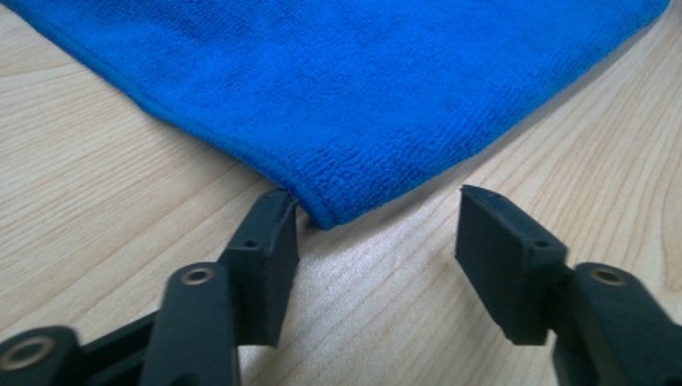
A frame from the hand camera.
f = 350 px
whether the spot at pixel (523, 287) is farther from the viewer than the cloth at (362, 89)
Format: JSON
=> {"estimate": false}
Given the spot at pixel (123, 106) and the spot at pixel (470, 296), return the one closer to the camera. Format: JSON
=> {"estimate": "spot at pixel (470, 296)"}
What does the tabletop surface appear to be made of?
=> Wood or wood-look laminate
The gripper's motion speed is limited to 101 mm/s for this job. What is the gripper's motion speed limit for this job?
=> 101 mm/s
How far back from the lens is the spot at pixel (235, 102)? I need it in inches. Format: JSON
=> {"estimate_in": 5.4}
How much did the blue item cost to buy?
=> The photo can't tell me what it cost.
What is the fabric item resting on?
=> The fabric is lying on a light table surface with a wood grain pattern.
